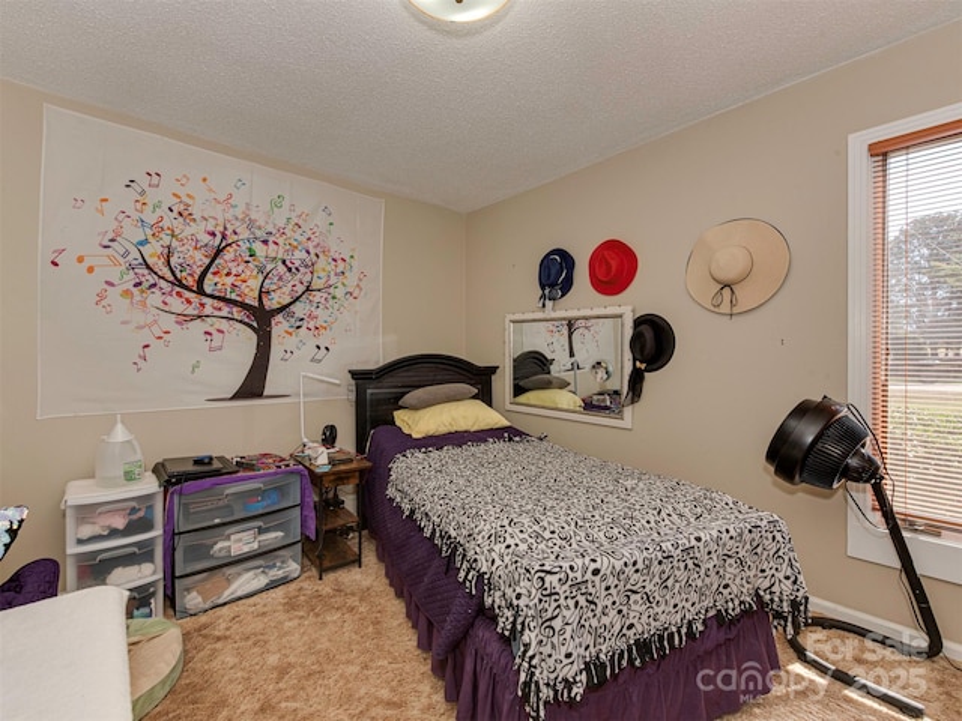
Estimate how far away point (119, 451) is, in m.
2.143
